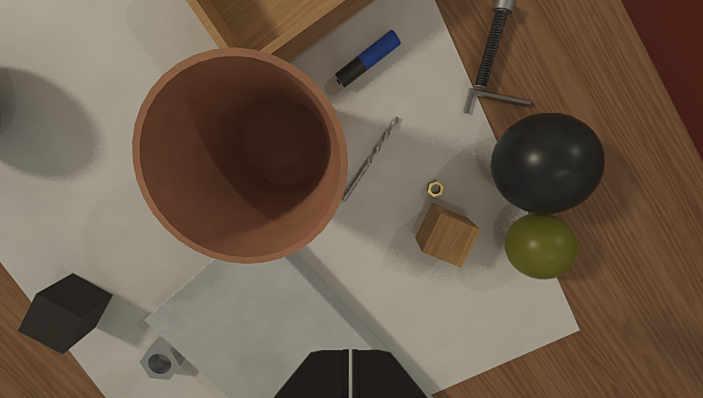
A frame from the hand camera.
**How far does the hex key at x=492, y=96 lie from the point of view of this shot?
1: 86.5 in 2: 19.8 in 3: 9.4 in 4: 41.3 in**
3

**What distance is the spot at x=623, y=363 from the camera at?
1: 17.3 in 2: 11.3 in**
2

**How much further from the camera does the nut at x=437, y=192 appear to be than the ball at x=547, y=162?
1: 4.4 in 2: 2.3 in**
2

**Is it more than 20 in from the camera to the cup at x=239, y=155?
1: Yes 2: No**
2

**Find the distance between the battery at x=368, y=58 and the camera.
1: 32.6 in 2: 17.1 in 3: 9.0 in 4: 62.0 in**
3

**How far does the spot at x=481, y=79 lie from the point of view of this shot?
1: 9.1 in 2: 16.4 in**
1

